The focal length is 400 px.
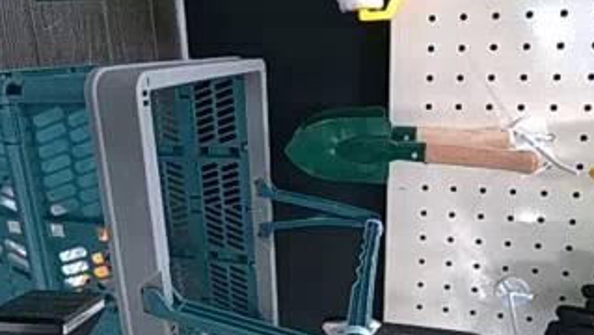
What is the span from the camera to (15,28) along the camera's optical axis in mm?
289

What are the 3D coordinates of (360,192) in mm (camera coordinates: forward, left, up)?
(492, -77, -30)

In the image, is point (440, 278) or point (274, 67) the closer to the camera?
point (440, 278)

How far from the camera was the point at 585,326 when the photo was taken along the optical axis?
1.172ft

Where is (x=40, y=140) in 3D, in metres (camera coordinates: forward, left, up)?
(0.225, 0.144, 0.015)

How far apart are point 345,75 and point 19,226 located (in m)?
0.364

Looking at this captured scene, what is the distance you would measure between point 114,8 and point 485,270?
47.7cm

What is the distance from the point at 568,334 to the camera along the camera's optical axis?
35.4 centimetres

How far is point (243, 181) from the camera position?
16.06 inches

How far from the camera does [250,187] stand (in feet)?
1.336

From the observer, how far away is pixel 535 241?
417 millimetres

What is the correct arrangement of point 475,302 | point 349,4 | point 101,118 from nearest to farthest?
point 101,118, point 349,4, point 475,302

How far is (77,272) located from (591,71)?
44.7 cm

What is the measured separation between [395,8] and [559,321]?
326mm

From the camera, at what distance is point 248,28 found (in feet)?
1.658

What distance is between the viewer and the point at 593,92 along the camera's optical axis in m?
0.365

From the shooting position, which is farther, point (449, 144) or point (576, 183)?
point (576, 183)

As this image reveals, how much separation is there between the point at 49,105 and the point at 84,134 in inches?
0.97

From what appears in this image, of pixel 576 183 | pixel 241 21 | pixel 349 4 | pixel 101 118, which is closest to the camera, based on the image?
pixel 101 118

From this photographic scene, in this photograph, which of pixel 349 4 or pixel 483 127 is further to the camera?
pixel 483 127

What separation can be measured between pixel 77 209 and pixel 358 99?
34.1 cm

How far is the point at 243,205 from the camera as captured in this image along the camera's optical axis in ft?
1.361

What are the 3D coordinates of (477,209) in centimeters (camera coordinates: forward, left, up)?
(42.2, -18.9, -4.4)
